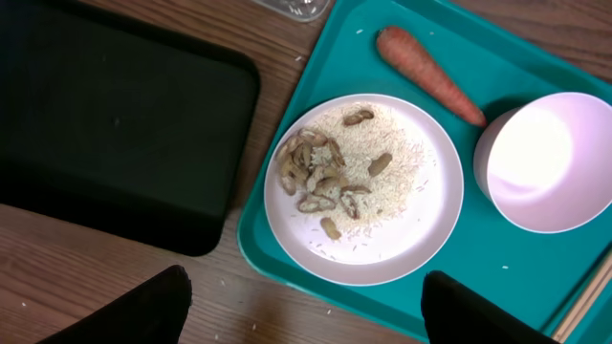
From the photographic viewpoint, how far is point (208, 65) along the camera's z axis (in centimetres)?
28.6

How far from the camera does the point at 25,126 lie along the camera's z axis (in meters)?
0.30

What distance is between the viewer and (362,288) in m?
0.33

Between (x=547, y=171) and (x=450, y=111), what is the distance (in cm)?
11.6

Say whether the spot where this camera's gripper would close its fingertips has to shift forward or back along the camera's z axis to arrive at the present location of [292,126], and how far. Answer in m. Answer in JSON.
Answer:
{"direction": "forward", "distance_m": 0.181}

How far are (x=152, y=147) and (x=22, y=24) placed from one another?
0.510ft

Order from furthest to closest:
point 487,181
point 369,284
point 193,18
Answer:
1. point 369,284
2. point 193,18
3. point 487,181

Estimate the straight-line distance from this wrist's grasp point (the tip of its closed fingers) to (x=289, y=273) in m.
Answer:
0.23

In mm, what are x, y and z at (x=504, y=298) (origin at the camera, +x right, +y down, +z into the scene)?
(214, 137, 334)

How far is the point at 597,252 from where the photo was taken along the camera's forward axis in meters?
0.32

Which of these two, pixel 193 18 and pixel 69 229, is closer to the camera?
pixel 193 18

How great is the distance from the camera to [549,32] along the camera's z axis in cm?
28.4

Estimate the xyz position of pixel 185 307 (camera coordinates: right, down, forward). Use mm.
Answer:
(-37, 42, 95)

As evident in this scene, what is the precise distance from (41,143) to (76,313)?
0.620 ft

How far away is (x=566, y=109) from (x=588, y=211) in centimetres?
9.2

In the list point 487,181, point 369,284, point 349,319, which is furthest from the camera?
point 349,319

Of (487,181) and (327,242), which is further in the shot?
(327,242)

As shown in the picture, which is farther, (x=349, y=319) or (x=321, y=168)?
(x=349, y=319)

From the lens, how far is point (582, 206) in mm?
275

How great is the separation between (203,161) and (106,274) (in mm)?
168

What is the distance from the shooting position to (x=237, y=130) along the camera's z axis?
0.979ft

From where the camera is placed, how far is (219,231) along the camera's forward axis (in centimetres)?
31.5

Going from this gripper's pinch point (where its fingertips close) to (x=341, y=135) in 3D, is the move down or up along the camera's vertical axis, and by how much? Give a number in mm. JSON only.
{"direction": "up", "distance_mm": 69}

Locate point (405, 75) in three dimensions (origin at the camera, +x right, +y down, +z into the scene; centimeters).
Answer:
(8.7, -8.6, 27.3)

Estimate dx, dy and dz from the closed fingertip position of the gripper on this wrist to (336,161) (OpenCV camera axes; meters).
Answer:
(0.028, -0.044, 0.193)

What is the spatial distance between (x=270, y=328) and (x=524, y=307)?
280mm

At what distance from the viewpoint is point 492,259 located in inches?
12.81
